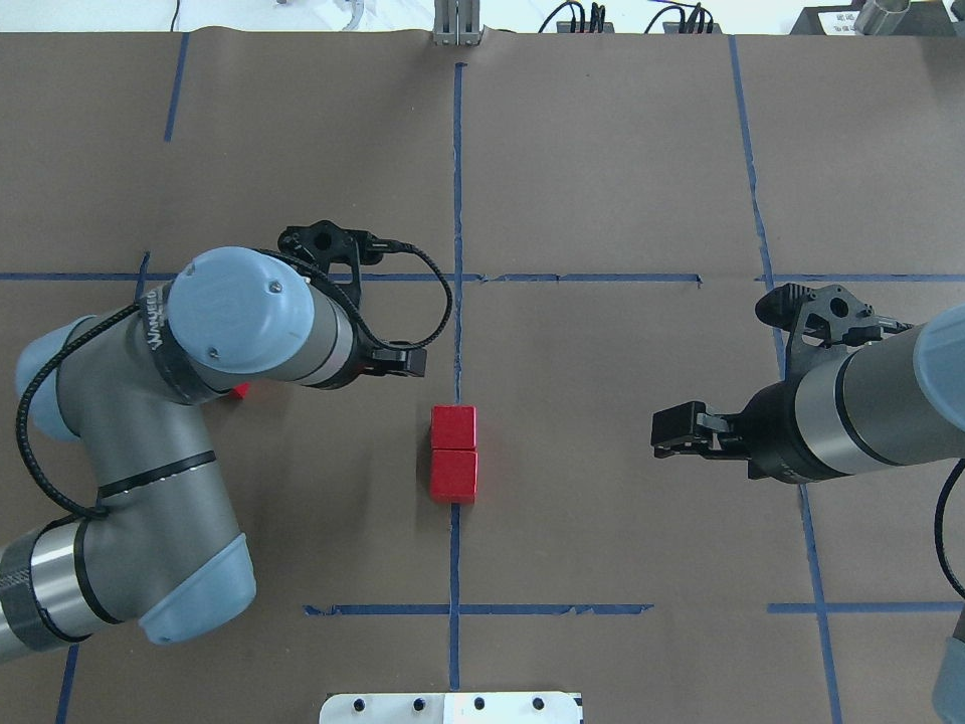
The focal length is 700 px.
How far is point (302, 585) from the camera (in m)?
0.764
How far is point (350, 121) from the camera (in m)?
0.982
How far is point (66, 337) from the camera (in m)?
0.456
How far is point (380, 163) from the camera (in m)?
0.959
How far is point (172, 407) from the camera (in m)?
0.462
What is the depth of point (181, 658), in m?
0.735
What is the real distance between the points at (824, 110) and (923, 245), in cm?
23.4
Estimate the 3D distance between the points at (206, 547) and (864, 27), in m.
1.179
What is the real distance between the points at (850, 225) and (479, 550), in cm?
64.6
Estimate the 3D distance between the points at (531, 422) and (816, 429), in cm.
41.9
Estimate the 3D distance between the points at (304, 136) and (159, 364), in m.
0.617
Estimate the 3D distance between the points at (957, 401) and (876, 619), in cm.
52.9
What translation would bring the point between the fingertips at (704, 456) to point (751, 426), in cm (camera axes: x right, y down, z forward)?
-0.8, -3.8, -12.7
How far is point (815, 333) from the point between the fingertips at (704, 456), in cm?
17.3
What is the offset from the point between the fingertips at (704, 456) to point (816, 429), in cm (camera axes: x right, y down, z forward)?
0.8, -4.2, -19.1
